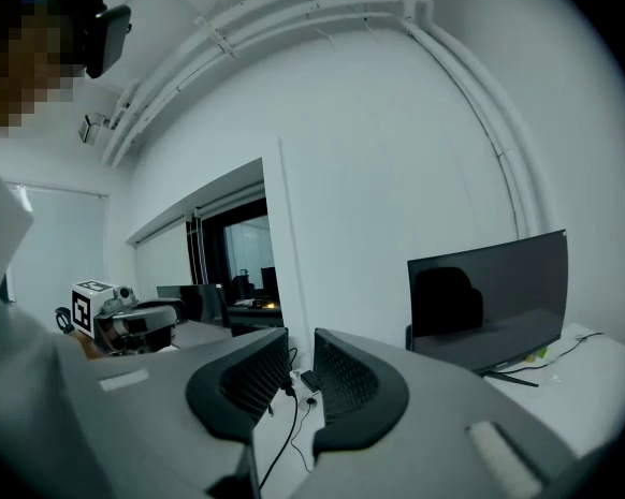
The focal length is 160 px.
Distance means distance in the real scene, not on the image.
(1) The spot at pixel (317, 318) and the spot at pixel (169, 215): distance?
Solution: 1383 millimeters
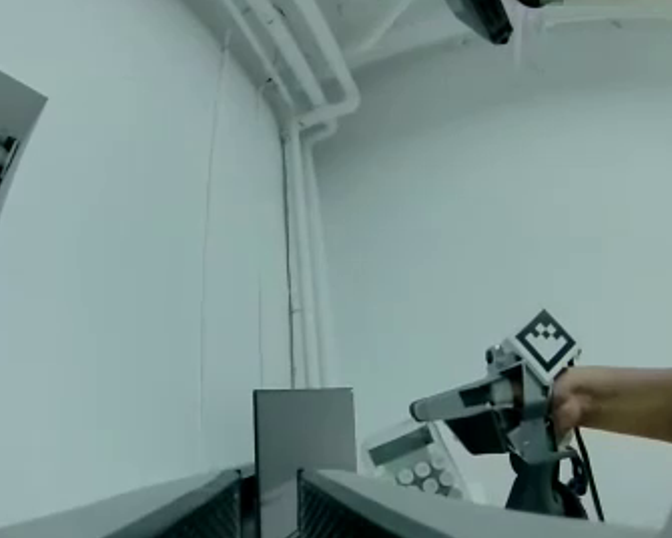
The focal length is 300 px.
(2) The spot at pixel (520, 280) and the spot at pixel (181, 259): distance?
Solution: 1470 millimeters
